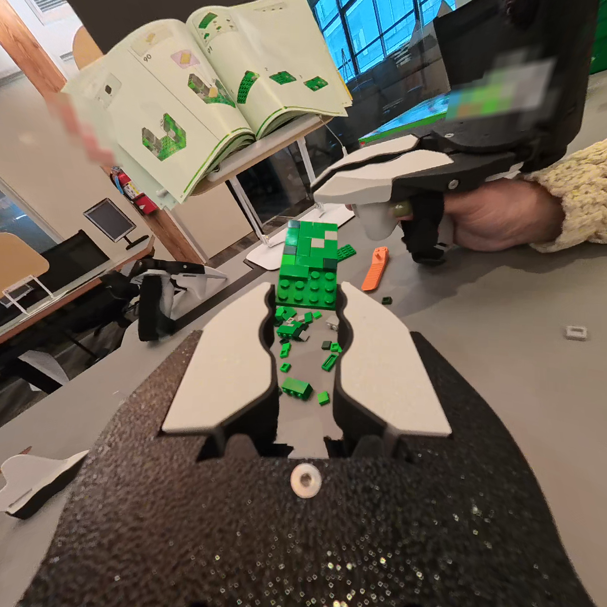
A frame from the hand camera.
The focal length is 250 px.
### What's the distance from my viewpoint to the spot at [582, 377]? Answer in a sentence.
Relative to the camera, the spot at [582, 377] sits at a depth of 13.3 centimetres.

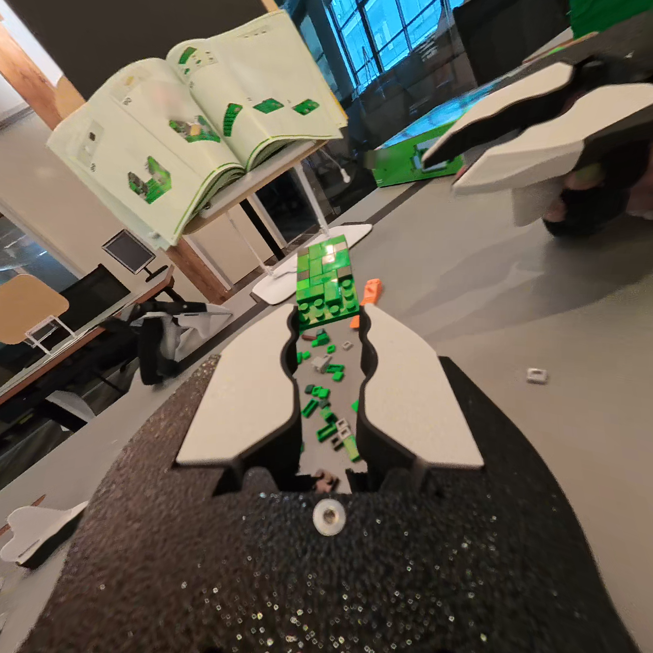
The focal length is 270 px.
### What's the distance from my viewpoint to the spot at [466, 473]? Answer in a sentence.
Relative to the camera, the spot at [466, 473] sits at a depth of 6.1 centimetres.

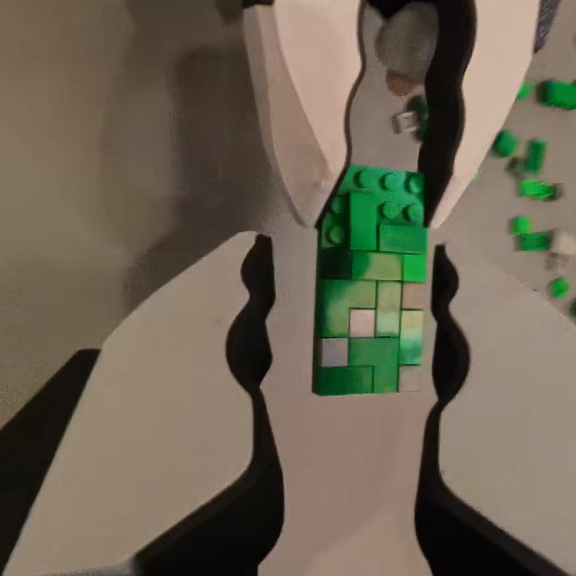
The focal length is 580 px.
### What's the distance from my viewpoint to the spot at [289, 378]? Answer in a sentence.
Relative to the camera, the spot at [289, 378] sits at a depth of 22.2 centimetres.

